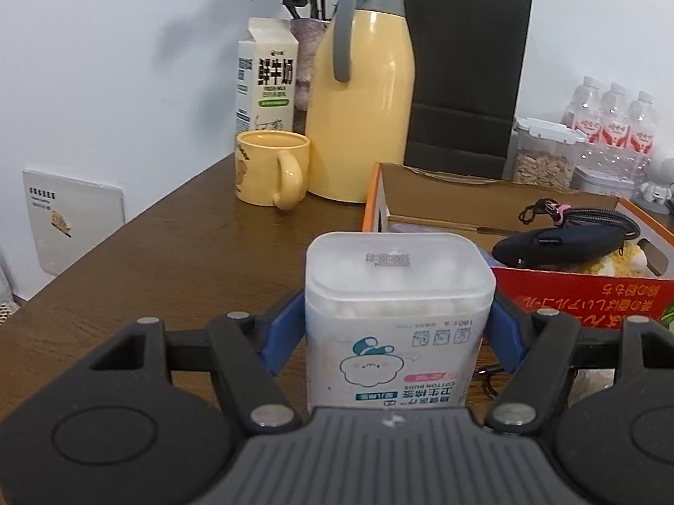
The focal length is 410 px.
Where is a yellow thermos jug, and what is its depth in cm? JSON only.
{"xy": [364, 67], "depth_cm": 48.7}
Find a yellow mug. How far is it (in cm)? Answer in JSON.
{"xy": [269, 159], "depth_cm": 47.2}
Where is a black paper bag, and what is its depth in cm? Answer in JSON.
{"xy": [469, 34], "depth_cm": 60.9}
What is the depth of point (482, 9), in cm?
59.4
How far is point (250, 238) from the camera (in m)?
0.411
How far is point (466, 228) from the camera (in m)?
0.505
